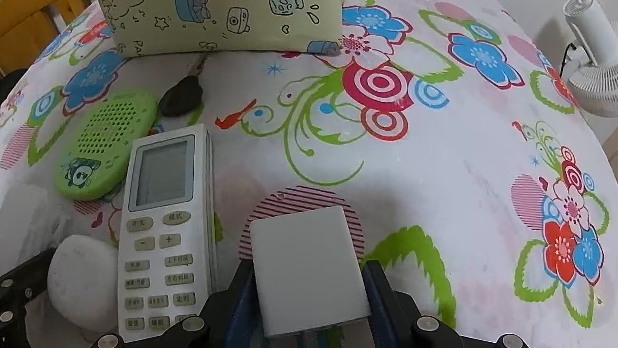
Give your best guess for how wide the white block is. Give it in metres. Tell me briefly.
Best guess: 0.038 meters.
Compute the depth of the white block in camera coordinates. Give it in metres. Answer in a sentence.
I'd estimate 0.103 meters.
The remote — depth? Give it in metres. Answer in a sentence.
I'd say 0.115 meters.
